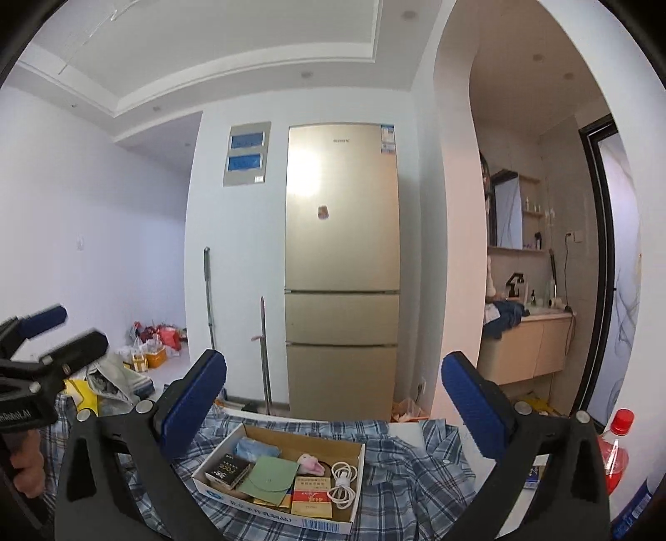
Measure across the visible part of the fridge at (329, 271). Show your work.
Actual size ≈ 51.7 cm
Edges: (285, 271), (399, 272)
Apparent size = √((399 - 285)² + (272 - 271)²) = 114 px
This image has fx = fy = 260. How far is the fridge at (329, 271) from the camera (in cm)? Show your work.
Distance = focal length · actual size / apparent size = 260 · 51.7 / 114 = 117.9 cm
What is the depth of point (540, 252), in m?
1.524
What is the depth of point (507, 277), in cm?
155.1
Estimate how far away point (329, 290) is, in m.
1.142
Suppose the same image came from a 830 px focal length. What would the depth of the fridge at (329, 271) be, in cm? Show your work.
Distance = focal length · actual size / apparent size = 830 · 51.7 / 114 = 376.4 cm
